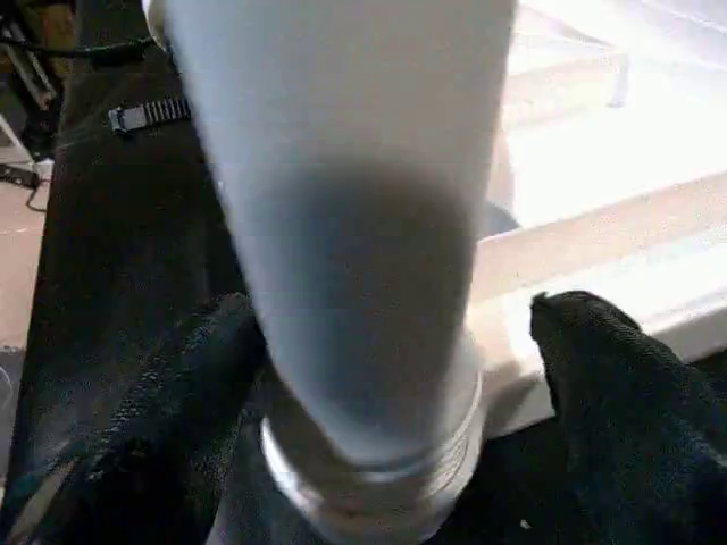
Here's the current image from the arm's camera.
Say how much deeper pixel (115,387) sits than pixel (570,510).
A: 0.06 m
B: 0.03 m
B
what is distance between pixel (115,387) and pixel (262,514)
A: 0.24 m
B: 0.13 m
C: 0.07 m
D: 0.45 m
C
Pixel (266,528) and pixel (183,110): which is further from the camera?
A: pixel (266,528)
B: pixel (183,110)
B
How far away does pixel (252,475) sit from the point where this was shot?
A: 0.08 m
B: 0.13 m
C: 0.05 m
B
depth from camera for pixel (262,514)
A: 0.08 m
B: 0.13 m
B
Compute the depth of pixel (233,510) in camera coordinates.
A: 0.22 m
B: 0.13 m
B
